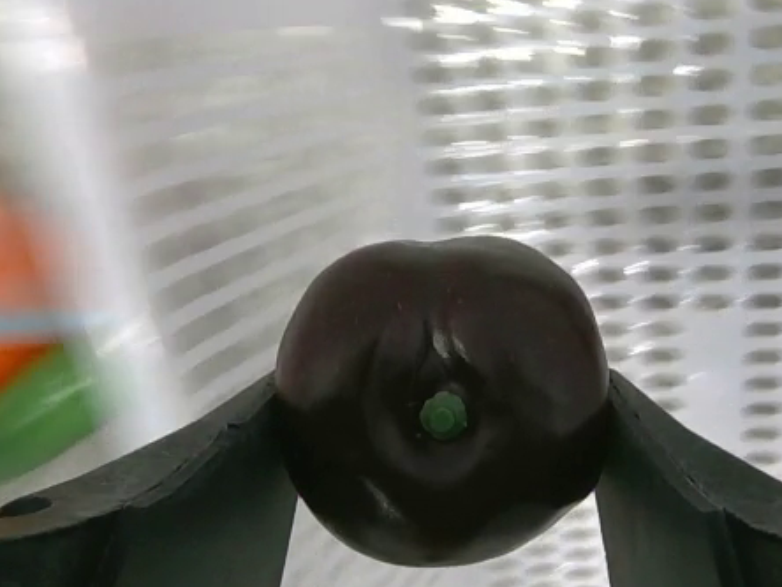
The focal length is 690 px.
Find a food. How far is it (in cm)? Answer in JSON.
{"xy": [444, 376], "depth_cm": 11.1}
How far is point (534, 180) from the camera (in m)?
0.215
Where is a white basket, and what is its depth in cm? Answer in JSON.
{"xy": [691, 85], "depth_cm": 19.2}
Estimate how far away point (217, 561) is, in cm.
9.5
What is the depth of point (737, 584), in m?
0.064
